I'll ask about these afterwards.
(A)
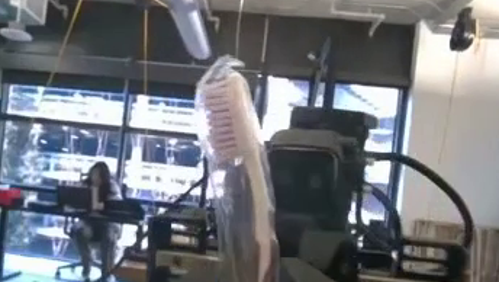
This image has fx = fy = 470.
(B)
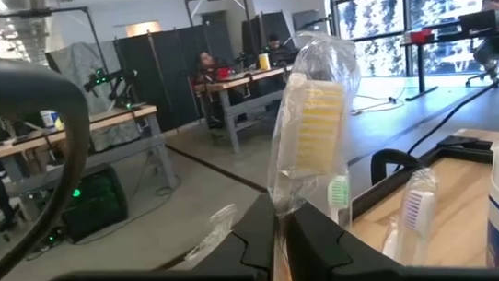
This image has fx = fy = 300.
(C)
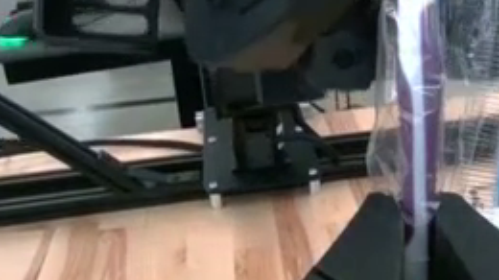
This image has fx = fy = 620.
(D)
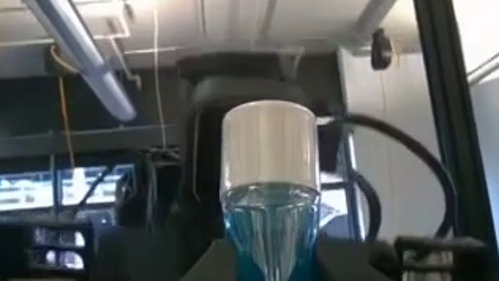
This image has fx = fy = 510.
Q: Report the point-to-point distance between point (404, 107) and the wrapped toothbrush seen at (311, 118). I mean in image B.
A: 4.32 m
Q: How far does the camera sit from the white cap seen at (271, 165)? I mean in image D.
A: 0.10 m
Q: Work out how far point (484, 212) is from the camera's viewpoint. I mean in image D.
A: 0.56 m
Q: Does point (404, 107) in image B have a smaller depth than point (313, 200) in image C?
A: no
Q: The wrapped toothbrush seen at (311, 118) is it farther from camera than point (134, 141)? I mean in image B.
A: no
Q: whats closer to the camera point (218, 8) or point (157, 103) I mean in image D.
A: point (218, 8)
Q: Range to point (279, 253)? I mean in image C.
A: 0.59 m
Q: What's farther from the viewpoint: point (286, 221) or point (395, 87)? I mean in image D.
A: point (395, 87)
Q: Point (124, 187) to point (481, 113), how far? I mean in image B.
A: 3.88 m
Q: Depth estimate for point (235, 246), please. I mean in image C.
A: 0.61 m
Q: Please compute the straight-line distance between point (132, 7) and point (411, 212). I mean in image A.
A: 3.28 m
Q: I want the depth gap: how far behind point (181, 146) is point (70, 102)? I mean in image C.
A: 2.36 m
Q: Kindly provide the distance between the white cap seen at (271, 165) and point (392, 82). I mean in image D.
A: 4.31 m
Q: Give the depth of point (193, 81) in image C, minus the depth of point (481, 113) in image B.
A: -1.50 m
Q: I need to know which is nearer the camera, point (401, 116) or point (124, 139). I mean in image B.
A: point (124, 139)
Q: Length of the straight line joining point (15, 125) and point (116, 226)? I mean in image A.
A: 1.69 m
